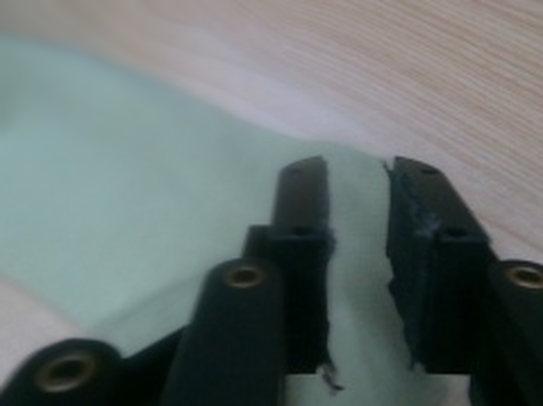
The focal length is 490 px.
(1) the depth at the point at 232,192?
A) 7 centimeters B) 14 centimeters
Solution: B
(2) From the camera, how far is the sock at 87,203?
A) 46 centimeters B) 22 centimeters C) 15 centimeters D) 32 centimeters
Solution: C
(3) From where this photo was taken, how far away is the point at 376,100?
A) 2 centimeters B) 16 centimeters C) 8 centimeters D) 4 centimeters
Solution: B
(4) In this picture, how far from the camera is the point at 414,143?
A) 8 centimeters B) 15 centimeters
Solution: B
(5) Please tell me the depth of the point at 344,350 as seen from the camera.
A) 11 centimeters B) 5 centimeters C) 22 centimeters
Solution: A
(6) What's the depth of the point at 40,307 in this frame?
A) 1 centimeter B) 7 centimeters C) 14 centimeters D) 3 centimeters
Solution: C
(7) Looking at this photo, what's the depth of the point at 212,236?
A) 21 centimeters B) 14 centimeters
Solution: B
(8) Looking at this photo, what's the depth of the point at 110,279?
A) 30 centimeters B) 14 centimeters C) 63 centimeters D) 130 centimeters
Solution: B
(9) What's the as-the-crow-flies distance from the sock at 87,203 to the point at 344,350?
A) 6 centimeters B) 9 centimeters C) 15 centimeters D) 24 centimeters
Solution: B
